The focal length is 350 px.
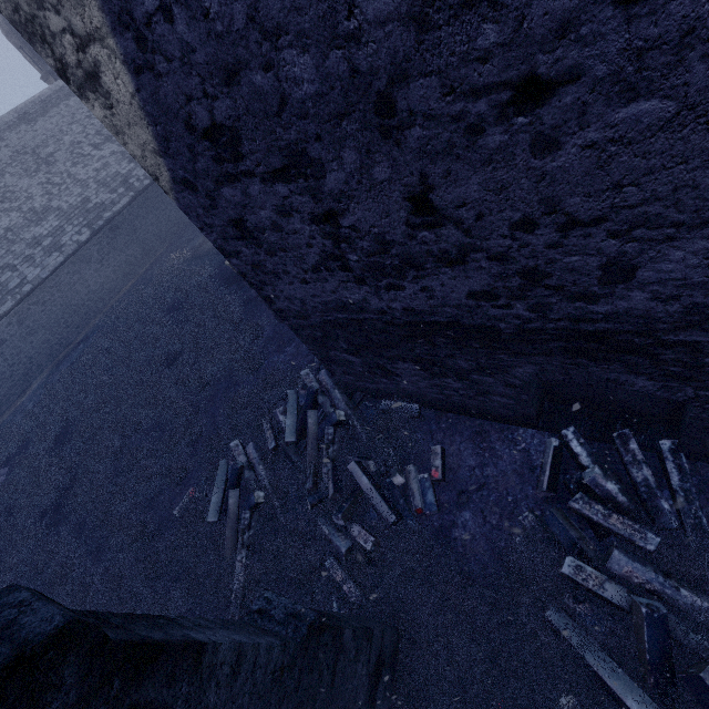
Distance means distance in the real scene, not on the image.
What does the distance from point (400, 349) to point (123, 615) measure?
12.0 ft

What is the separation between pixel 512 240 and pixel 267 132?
2058 mm

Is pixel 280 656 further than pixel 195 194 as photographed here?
No

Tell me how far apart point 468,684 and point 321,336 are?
442 cm

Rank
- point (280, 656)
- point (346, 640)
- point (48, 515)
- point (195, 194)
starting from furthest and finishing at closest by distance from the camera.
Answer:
point (48, 515)
point (195, 194)
point (346, 640)
point (280, 656)

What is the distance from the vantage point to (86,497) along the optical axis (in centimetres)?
883

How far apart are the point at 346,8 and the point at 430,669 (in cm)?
541

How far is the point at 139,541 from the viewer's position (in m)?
7.09

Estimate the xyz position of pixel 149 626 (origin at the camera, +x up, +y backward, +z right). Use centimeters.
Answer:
(-157, -205, -119)

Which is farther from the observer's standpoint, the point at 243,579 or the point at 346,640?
the point at 243,579

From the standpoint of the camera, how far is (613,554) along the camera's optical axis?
11.4 feet

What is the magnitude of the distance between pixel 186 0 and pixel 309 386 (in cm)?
534

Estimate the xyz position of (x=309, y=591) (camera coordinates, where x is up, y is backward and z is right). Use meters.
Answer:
(-3.37, -5.05, -0.64)

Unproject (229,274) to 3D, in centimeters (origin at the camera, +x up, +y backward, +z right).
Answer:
(319, -1407, -495)

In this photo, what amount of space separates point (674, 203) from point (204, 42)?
310cm

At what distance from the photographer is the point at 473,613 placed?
3.92 metres

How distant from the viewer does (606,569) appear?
11.8 feet

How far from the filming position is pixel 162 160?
3678 millimetres

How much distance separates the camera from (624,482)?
166 inches

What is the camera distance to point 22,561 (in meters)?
8.65

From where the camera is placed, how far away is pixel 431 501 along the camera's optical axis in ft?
16.5

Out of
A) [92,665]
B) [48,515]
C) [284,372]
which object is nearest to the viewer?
[92,665]

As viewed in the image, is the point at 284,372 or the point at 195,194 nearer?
the point at 195,194
